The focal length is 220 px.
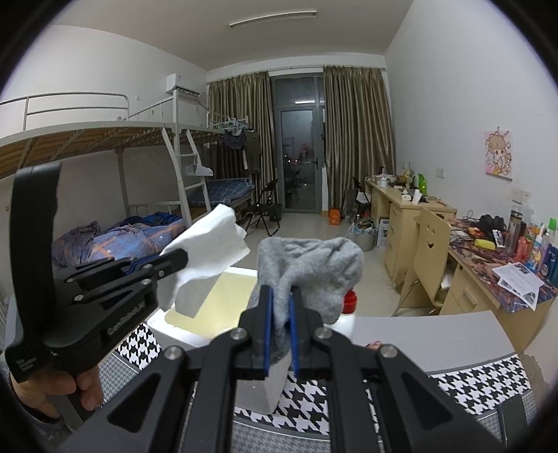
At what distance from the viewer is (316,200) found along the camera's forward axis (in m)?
3.846

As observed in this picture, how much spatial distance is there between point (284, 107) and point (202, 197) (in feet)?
7.117

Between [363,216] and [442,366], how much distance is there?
2762 millimetres

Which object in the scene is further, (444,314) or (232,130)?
(232,130)

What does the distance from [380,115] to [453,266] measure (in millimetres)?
3133

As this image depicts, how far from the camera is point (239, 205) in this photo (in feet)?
11.076

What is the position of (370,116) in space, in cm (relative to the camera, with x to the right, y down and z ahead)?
(151.8, -201.8, 292.3)

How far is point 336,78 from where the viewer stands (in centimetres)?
278.2

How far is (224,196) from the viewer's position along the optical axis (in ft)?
10.128

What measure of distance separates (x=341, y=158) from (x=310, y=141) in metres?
0.662

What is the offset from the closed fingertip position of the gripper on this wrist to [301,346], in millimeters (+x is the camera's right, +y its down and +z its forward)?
(7, 4, -57)

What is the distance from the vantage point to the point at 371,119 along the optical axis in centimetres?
293.8

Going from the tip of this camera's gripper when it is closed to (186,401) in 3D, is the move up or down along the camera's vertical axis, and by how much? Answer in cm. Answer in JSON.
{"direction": "down", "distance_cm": 2.0}

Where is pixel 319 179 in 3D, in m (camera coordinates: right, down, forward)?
(0.718, -1.043, 3.703)

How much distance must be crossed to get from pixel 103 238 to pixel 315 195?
3.408m

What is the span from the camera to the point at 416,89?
5.595ft

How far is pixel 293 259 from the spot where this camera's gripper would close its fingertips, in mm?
24

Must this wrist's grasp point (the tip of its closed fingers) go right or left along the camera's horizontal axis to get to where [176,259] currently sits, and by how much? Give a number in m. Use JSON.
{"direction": "left", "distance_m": 0.092}

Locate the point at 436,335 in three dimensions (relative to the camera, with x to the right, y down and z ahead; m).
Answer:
(0.344, 0.216, 0.339)

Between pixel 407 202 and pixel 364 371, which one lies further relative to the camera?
pixel 407 202

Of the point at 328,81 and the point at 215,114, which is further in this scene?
the point at 215,114

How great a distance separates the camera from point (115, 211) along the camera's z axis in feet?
6.322

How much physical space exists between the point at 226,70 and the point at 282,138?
186.5cm

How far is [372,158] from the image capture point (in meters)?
3.182

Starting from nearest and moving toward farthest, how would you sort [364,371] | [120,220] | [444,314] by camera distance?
[364,371], [444,314], [120,220]

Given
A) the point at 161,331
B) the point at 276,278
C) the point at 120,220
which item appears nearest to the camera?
the point at 276,278

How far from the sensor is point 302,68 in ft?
9.482
